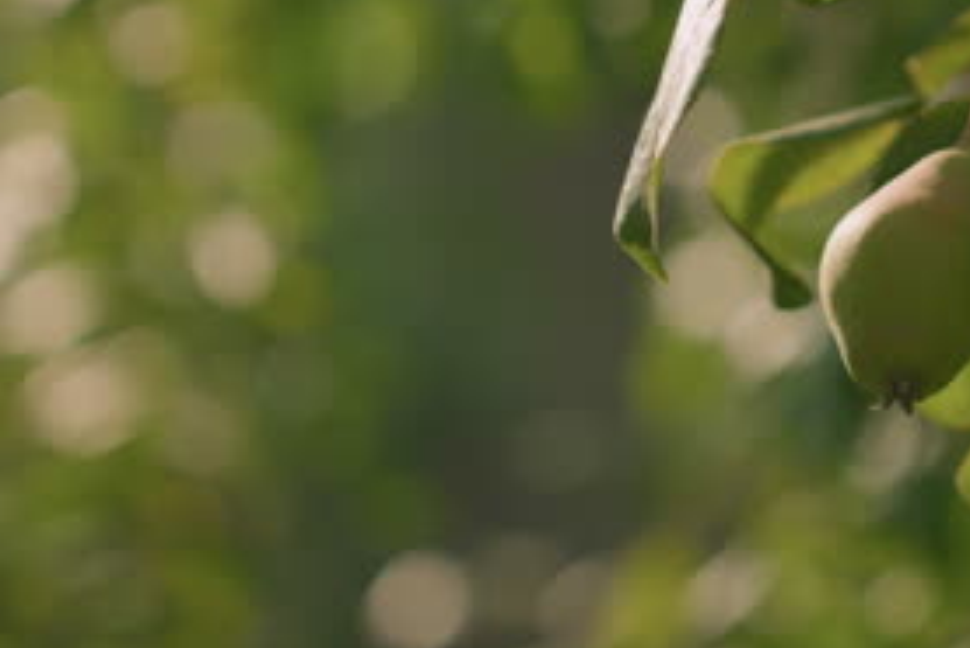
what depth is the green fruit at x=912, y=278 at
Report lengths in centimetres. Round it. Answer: 57 cm
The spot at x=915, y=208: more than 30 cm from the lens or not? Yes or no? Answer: yes
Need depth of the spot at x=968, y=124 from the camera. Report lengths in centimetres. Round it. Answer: 63 cm
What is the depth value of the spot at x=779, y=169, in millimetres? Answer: 673 mm
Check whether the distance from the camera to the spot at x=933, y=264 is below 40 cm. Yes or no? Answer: no
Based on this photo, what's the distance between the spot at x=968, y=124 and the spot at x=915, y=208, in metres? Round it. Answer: 0.05 m
